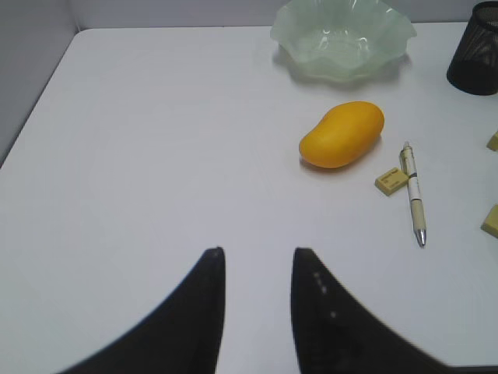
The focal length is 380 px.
Give the lateral move that would center the gripper on the eraser at column 390, row 182. In cm, please. Roughly is fine.
=> My estimate is 15 cm right.
Left or right of the claw is the mango?
=> Right for the mango.
How far ahead of the fingertips, in the direction they point, is the mango (cm)? Roughly is fine.
=> About 33 cm along the axis.
What is the depth gap between the gripper fingertips and the eraser at column 390, row 182, along the approach direction only (cm)? Roughly is fine.
=> 30 cm or so.
